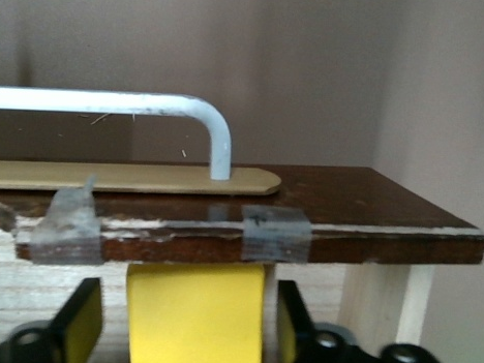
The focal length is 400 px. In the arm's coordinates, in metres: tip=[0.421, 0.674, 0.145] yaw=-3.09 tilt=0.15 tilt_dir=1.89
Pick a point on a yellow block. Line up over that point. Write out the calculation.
Yellow block: pixel (193, 313)
Spot straight below the gripper: (192, 298)
Error right in the picture ≈ 0.001 m
Error up in the picture ≈ 0.006 m (as if seen from straight overhead; perspective puts the point's pixel below the landing spot)
Picture right, in the arm's axes = (cos(yaw), sin(yaw)) = (cos(-3.09), sin(-3.09)) = (-0.999, -0.052)
Picture up, in the arm's axes = (-sin(yaw), cos(yaw)) = (0.052, -0.999)
Move = error right · picture right + error up · picture up = 0.001 · (-0.999, -0.052) + 0.006 · (0.052, -0.999) = (-0.001, -0.006) m
Goal = tip + move = (0.421, 0.674) + (-0.001, -0.006) = (0.420, 0.668) m
Distance to move = √((-0.001)² + (-0.006)²) = 0.006 m
Lined up to begin with (within 0.02 m)? 0.006 < 0.02, so yes
